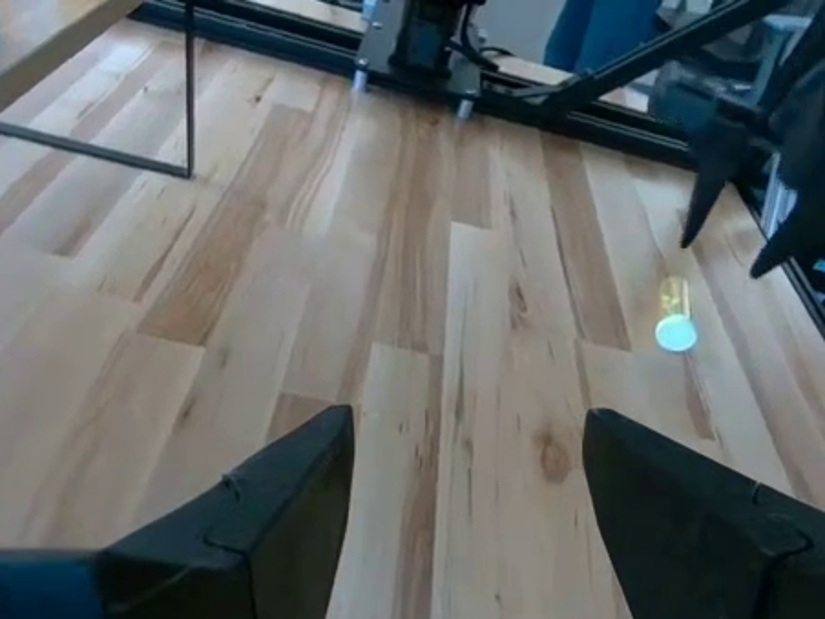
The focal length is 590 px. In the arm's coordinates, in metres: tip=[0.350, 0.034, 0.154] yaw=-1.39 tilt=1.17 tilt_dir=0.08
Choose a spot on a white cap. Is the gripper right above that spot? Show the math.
White cap: pixel (674, 327)
Spot straight below the gripper: below the picture
Gap right in the picture ≈ 0.218 m
Gap up in the picture ≈ 0.253 m
Picture right, in the arm's axes = (cos(yaw), sin(yaw)) = (cos(-1.39), sin(-1.39)) = (0.180, -0.984)
Picture up, in the arm's axes = (-sin(yaw), cos(yaw)) = (0.984, 0.180)
Move = gap right * picture right + gap up * picture up = 0.218 * (0.180, -0.984) + 0.253 * (0.984, 0.180) = (0.288, -0.169) m
Goal = tip + move = (0.350, 0.034) + (0.288, -0.169) = (0.638, -0.135) m
Distance to move = sqrt(0.288^2 + (-0.169)^2) = 0.334 m
Lined up (within 0.02 m)? 0.334 >= 0.02, so no
